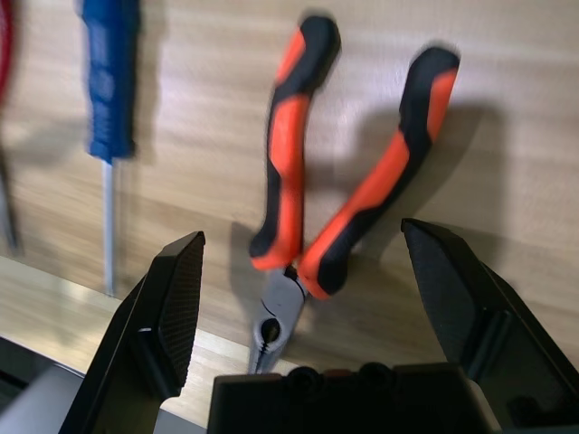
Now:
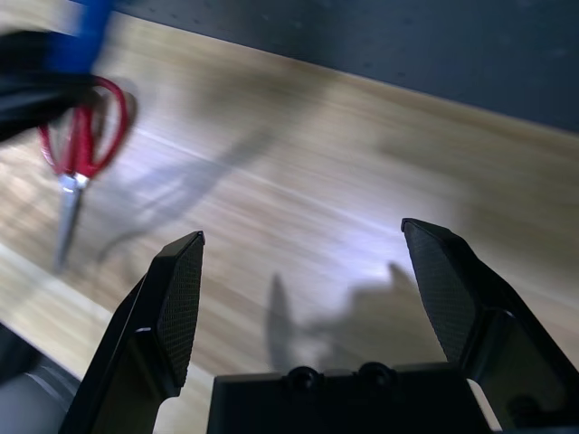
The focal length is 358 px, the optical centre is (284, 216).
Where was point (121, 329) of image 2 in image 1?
on the gripper
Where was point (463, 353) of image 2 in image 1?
on the gripper
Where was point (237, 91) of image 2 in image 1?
out of view
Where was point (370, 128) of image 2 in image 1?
out of view
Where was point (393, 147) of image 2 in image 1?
out of view
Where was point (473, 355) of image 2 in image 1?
on the gripper
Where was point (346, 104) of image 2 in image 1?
out of view
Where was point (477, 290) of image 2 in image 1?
on the gripper
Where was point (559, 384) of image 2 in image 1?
on the gripper
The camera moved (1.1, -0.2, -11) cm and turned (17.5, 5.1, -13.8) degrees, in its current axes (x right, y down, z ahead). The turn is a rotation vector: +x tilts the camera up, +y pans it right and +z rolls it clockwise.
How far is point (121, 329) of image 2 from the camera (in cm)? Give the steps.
In image 1: it moves with the camera, so can't triangulate
Estimated depth ≈ 8.0 cm
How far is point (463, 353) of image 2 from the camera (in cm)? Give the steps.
In image 1: it moves with the camera, so can't triangulate
Estimated depth ≈ 8.6 cm
